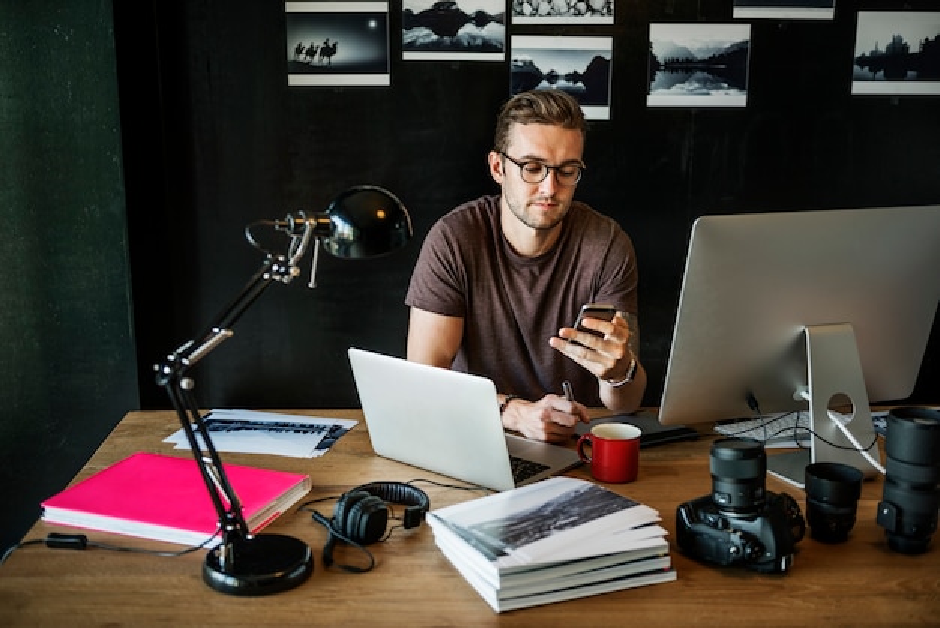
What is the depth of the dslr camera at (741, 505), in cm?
127.2
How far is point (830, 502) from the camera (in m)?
1.355
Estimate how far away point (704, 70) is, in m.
2.736
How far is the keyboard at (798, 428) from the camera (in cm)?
188.1
